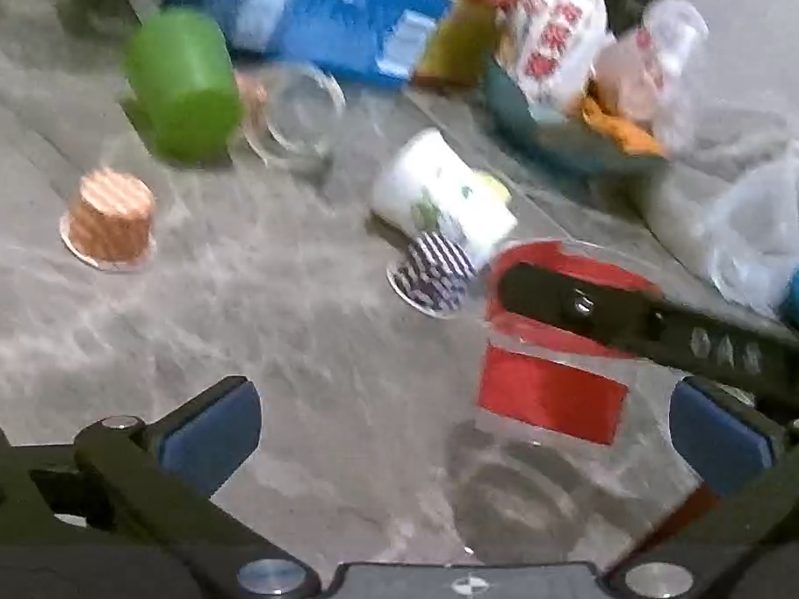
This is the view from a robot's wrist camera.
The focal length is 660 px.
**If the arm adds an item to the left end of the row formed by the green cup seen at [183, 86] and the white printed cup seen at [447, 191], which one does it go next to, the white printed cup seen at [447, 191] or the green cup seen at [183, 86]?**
the green cup

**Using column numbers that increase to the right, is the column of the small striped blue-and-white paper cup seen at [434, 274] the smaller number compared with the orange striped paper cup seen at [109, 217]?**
no

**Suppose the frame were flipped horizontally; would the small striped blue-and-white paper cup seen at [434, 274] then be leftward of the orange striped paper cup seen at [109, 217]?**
yes

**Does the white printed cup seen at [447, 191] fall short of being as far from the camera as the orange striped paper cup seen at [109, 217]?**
no

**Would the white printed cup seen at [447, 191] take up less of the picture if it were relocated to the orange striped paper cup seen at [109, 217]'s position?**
no

